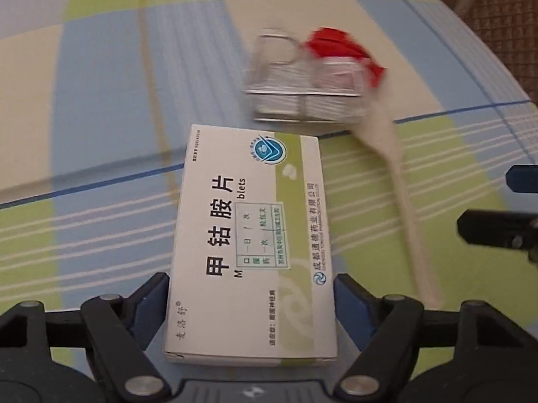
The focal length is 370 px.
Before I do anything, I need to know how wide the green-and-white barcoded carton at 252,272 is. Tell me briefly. 6.5 cm or so.
